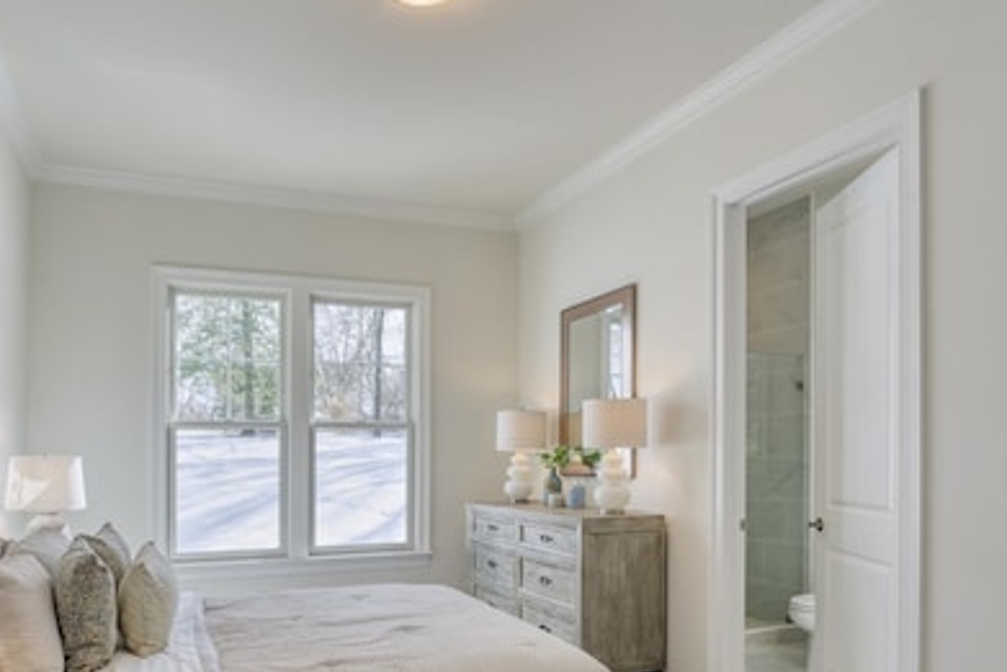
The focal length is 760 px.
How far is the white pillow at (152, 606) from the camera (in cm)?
221.7
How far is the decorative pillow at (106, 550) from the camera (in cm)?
247.7
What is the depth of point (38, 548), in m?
2.479
